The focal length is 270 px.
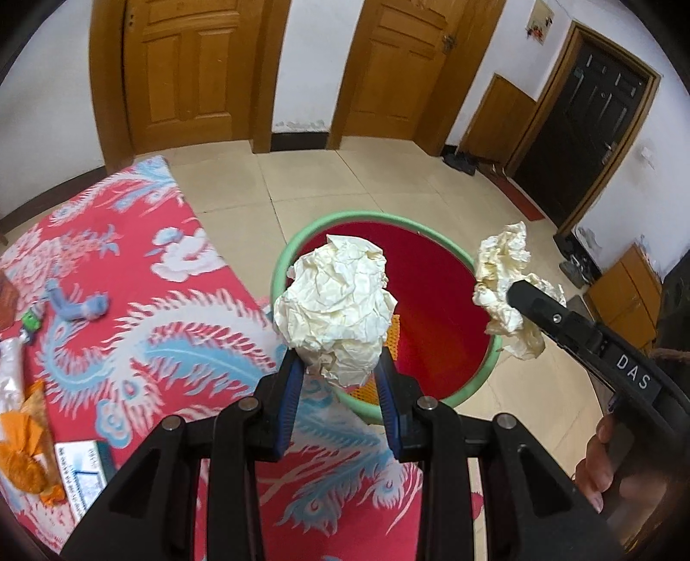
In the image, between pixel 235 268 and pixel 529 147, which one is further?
pixel 529 147

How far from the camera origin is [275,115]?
3.880 feet

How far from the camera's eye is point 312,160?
1378 mm

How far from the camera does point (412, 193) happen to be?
1400mm

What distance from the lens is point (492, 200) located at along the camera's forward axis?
5.466ft

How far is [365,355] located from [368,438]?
8.7 cm

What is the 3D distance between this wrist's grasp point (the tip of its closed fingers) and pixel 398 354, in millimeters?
361

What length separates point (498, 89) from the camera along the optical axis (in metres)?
1.35

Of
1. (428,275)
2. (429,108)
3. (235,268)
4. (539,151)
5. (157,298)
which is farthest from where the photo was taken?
(539,151)

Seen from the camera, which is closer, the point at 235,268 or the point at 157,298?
the point at 157,298

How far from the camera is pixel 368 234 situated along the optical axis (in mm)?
333

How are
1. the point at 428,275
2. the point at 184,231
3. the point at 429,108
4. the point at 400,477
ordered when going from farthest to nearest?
1. the point at 429,108
2. the point at 428,275
3. the point at 184,231
4. the point at 400,477

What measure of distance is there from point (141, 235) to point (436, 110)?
2102mm

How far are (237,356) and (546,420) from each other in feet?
3.95

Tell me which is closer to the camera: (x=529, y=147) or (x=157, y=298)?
(x=157, y=298)

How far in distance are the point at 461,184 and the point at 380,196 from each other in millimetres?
794

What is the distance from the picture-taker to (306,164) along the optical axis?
1.34 metres

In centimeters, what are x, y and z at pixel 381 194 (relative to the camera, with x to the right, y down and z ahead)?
(20.4, -47.2, 131.5)

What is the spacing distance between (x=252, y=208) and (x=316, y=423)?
3.491 ft

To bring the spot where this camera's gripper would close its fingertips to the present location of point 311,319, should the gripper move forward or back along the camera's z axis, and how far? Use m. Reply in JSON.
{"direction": "back", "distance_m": 0.031}

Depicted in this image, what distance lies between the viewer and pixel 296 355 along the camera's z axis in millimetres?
107

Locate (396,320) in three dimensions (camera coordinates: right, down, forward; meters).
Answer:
(0.098, 0.063, 0.465)

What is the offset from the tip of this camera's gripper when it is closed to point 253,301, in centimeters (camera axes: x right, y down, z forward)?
(-6.7, -2.3, 6.3)

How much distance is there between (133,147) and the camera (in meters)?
1.09

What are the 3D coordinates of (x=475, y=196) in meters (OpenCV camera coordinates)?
(0.931, -0.626, 1.613)

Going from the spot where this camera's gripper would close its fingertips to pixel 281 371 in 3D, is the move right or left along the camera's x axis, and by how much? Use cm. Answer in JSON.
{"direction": "left", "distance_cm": 2.3}

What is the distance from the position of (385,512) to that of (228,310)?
7.10 inches
